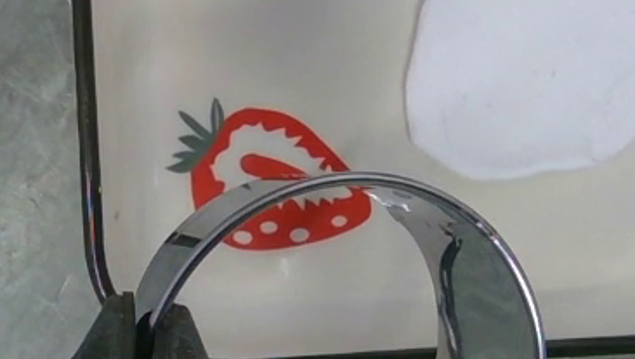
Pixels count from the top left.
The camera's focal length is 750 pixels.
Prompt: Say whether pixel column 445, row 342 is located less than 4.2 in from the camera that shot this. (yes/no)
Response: no

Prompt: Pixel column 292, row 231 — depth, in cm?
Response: About 24.9 cm from the camera.

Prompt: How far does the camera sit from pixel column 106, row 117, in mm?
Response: Depth: 235 mm.

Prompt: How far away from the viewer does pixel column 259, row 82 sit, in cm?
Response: About 24.5 cm from the camera.

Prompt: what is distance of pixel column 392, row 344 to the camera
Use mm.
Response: Pixel column 392, row 344 sits about 261 mm away.

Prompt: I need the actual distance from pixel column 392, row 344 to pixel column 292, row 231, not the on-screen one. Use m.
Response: Somewhere around 0.053 m.

